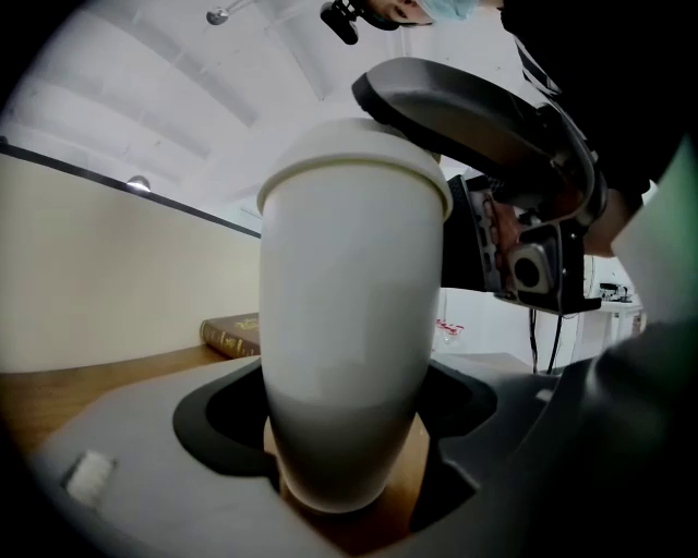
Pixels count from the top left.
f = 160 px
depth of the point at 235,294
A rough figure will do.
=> 35 cm
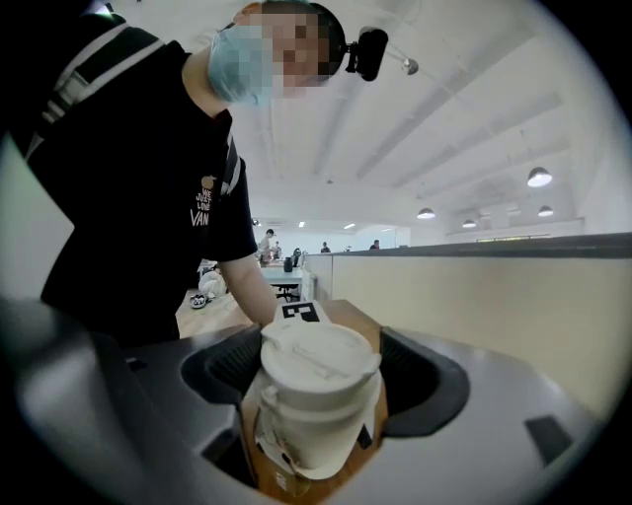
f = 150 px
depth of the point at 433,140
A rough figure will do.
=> 236 cm
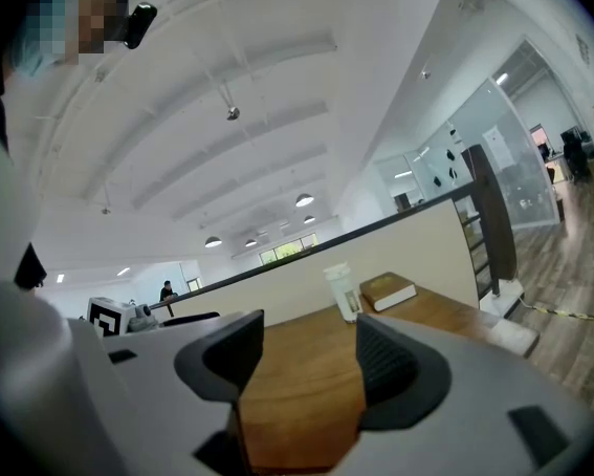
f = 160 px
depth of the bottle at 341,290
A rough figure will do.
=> 45 cm
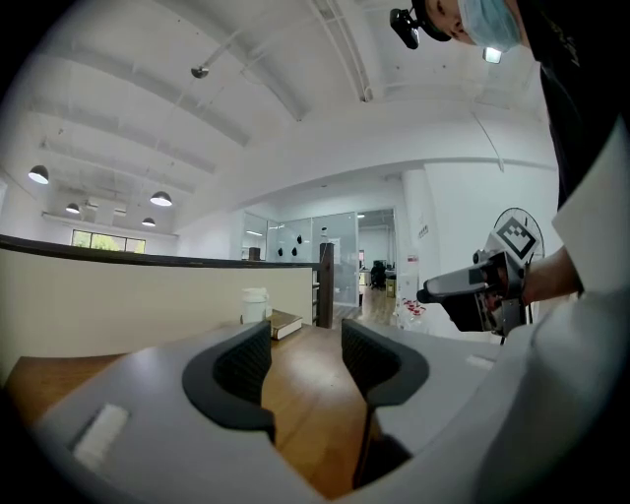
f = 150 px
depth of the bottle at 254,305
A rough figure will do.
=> 39 cm
